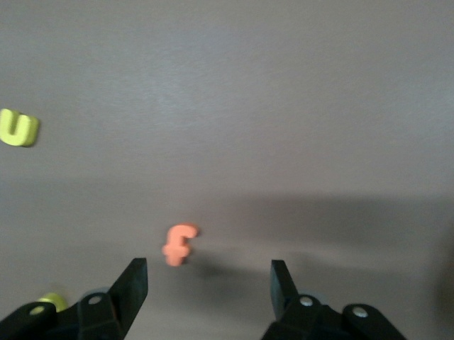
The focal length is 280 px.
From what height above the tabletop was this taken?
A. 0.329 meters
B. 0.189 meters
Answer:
B
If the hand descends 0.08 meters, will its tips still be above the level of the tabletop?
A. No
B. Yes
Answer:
A
